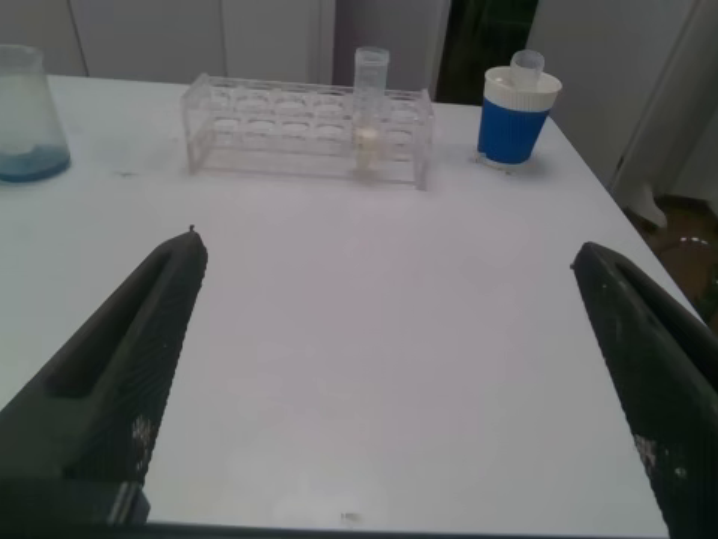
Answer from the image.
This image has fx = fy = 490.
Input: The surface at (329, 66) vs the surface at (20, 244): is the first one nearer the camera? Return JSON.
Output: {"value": false}
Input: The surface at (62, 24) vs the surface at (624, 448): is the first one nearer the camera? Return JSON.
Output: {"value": false}
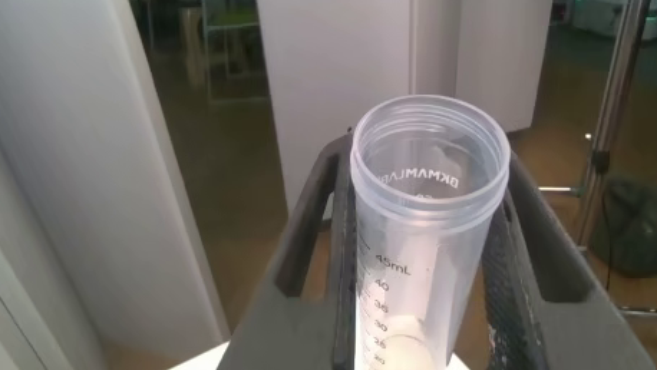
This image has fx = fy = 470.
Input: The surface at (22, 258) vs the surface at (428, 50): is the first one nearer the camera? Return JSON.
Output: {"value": true}
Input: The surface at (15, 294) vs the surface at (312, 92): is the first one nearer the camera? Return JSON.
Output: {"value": true}
